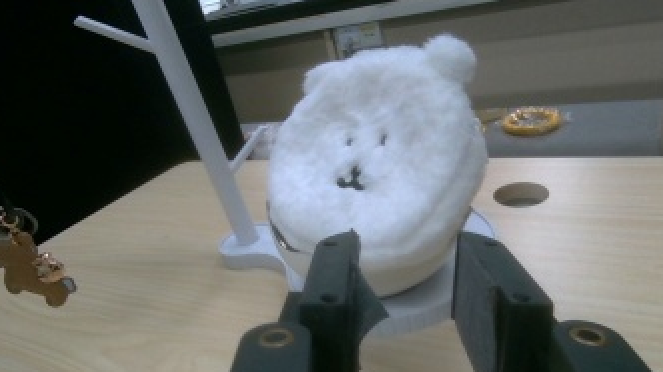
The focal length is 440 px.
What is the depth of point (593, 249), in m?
0.320
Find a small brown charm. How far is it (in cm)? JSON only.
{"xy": [35, 273], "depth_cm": 26.4}
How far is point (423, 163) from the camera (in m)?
0.216
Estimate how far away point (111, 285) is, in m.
0.421
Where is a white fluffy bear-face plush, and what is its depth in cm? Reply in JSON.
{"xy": [379, 155], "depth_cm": 24.2}
